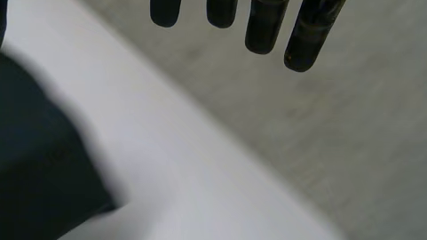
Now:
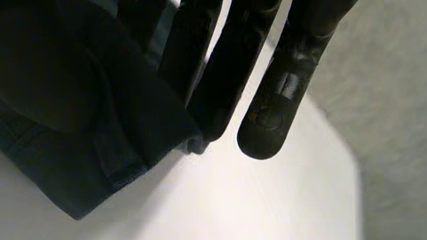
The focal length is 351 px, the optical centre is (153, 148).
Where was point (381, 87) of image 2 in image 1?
[350, 166]
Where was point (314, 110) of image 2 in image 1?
[292, 197]
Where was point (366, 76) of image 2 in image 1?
[334, 158]
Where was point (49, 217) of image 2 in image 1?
out of view
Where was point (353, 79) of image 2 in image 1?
[322, 162]
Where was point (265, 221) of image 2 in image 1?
out of view
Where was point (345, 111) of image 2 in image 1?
[322, 192]
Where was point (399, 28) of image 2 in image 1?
[353, 112]
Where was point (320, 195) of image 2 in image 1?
out of view
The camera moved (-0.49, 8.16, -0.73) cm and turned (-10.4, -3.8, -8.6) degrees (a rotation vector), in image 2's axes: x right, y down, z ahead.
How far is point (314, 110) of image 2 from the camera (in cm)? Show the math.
Same point in image 1: (292, 197)
Lens distortion: small
Corrected for the turn = (292, 197) rotated by (10.4, 3.8, 8.6) degrees = (313, 156)
Disparity in y = 156 - 110 = 46 px
Pixels from centre = 156 - 148 = 8 px
Depth = (focal length * move down - pixels from centre * move ahead) / disparity = (351 * 8.16 - 8 * (-0.73)) / 46 = (2864.16 - (-5.84)) / 46 = 2870 / 46 = 62.4 cm
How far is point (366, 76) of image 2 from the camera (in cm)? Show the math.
Same point in image 1: (334, 158)
Lens distortion: small
Corrected for the turn = (334, 158) rotated by (10.4, 3.8, 8.6) degrees = (367, 123)
Disparity in y = 123 - 76 = 47 px
Pixels from centre = 123 - 148 = -25 px
Depth = (focal length * move down - pixels from centre * move ahead) / disparity = (351 * 8.16 - (-25) * (-0.73)) / 47 = (2864.16 - 18.25) / 47 = 2845.91 / 47 = 60.6 cm
